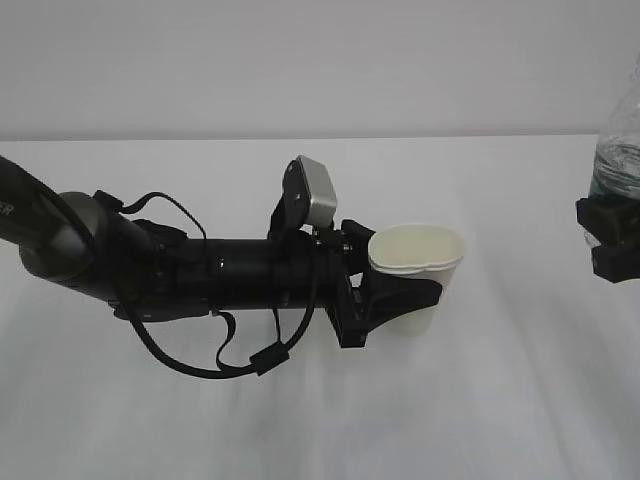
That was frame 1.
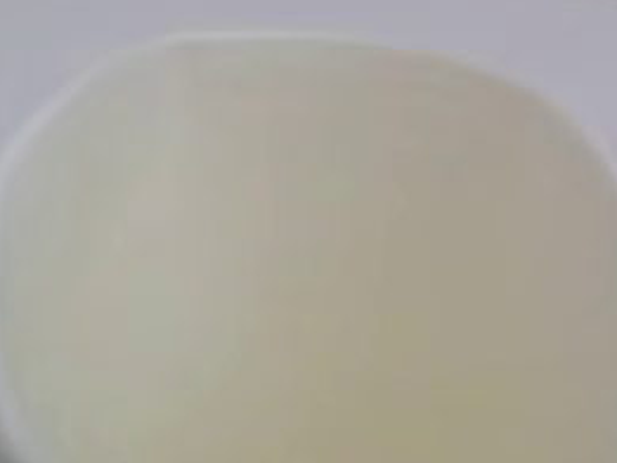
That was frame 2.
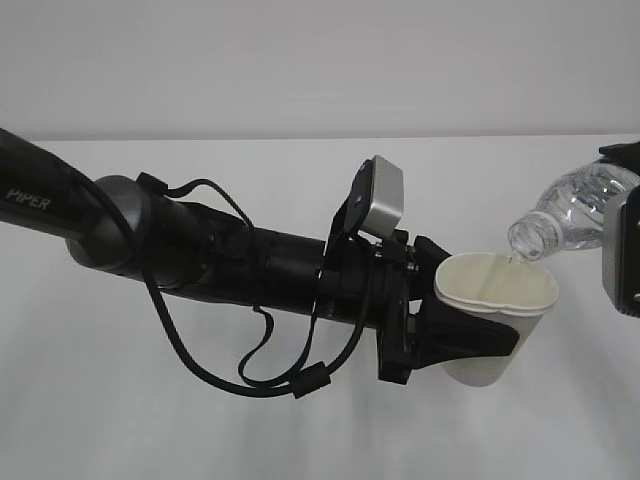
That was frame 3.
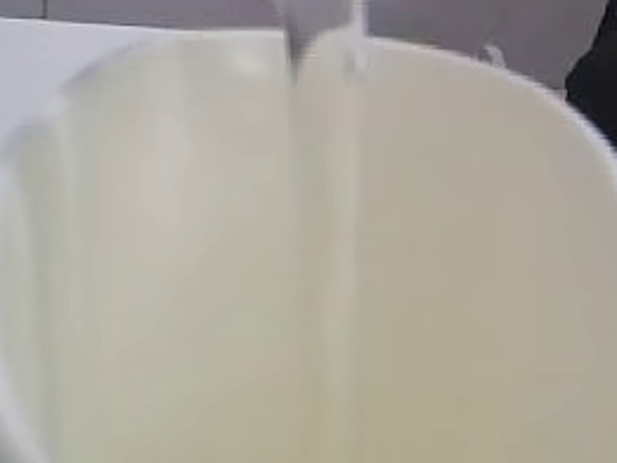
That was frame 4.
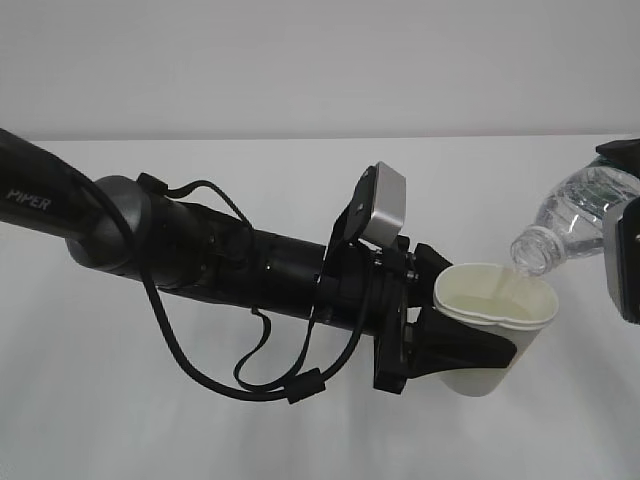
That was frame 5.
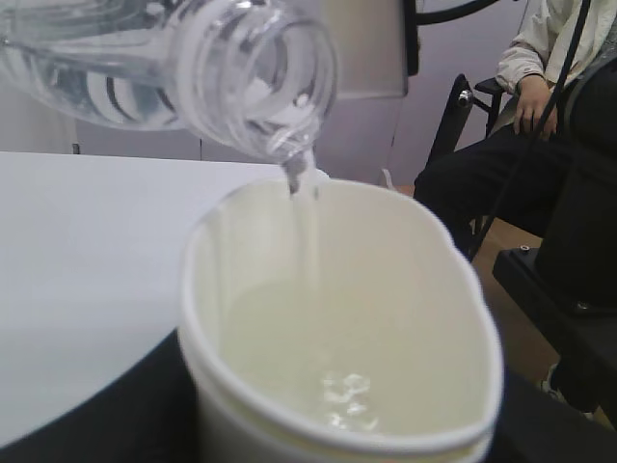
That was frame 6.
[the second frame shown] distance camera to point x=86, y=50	43 centimetres
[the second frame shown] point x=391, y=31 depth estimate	48 centimetres
